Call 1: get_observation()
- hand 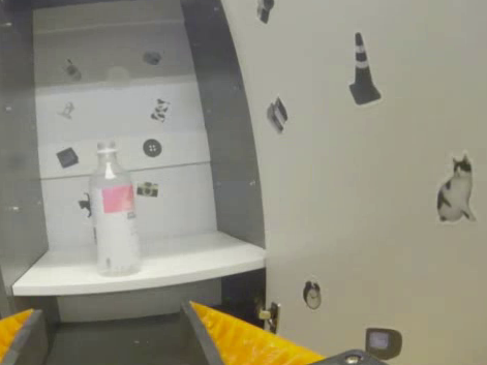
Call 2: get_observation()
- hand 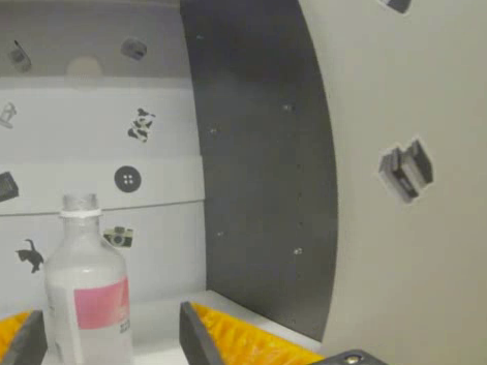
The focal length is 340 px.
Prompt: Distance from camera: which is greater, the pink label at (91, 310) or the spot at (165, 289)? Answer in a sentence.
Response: Of the pink label at (91, 310) and the spot at (165, 289), the one farther from the camera is the spot at (165, 289).

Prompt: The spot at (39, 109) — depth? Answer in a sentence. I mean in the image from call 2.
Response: The spot at (39, 109) sits 0.406 m from the camera.

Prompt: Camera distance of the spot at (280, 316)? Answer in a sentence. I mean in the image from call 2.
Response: The range from the camera to the spot at (280, 316) is 0.392 m.

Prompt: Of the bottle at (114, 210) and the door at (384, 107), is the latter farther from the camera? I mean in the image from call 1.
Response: No.

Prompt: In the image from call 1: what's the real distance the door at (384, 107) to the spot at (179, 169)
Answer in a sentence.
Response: A string stretched from the door at (384, 107) to the spot at (179, 169) would measure 0.544 m.

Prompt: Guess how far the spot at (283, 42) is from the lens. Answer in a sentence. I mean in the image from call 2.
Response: The camera is separated from the spot at (283, 42) by 0.342 m.

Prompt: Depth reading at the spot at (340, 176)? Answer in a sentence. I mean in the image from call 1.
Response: The photo places the spot at (340, 176) at a depth of 0.313 m.

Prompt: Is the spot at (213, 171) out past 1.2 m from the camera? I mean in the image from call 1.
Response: No.

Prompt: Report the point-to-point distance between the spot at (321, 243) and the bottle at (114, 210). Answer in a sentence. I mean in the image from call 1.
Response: The direct distance between the spot at (321, 243) and the bottle at (114, 210) works out to 0.269 m.

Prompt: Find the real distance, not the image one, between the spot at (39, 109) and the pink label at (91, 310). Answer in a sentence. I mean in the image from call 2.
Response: From the spot at (39, 109) to the pink label at (91, 310) it is 0.367 m.

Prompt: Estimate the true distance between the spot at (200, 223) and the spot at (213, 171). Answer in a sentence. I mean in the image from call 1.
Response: The spot at (213, 171) lies at a distance from the spot at (200, 223) of about 0.137 m.

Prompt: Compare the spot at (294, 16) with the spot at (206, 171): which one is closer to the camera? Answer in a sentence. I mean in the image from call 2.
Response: Looking at the spot at (294, 16) and the spot at (206, 171), the camera sits closer to the spot at (294, 16).

